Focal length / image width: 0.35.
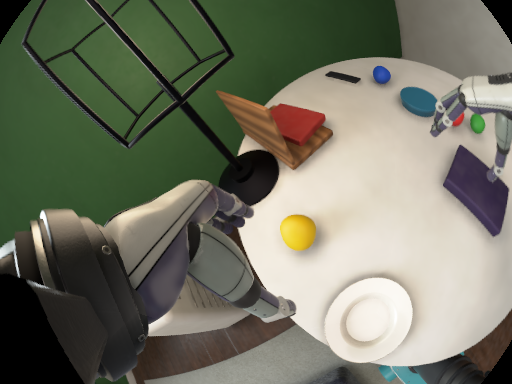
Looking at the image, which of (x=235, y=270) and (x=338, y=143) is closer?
(x=235, y=270)

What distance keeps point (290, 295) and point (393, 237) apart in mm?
260

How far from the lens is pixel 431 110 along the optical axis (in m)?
0.325

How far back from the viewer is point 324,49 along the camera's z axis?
94.2 cm

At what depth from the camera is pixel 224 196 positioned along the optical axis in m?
0.147

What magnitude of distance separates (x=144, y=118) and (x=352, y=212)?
95.9cm

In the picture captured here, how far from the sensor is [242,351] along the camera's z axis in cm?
85.4

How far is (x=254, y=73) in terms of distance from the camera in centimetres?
87.2

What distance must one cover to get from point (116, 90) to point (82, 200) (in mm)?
685

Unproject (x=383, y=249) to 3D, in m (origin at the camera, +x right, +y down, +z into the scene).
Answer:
(0.270, 0.122, 0.296)

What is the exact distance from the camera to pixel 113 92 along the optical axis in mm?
301

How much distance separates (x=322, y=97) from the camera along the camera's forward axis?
61.6cm

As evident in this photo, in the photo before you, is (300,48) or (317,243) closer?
(317,243)

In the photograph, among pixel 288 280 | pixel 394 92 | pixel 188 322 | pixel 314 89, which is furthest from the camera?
pixel 314 89

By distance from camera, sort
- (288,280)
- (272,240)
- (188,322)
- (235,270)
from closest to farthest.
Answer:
(235,270)
(288,280)
(272,240)
(188,322)

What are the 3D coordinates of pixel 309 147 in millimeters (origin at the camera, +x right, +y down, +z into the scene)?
(155, -129, 488)

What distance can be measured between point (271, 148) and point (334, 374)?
3.681 ft

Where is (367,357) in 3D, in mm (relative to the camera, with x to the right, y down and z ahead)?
(209, 311, 181)

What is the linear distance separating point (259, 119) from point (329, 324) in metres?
0.477

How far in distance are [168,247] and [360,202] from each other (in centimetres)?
41.9

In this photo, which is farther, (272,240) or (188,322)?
(188,322)

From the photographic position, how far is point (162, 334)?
21.08 inches

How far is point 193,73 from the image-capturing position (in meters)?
0.718
